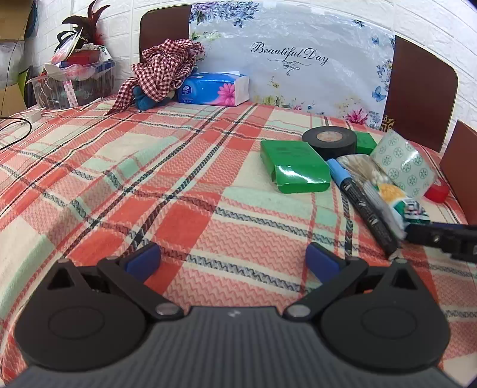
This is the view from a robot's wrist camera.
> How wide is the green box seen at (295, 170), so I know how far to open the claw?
2.5 in
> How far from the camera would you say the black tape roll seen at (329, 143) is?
10.0 in
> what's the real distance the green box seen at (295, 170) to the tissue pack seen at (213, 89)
11.3 in
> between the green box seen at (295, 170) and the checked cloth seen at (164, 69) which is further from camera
the checked cloth
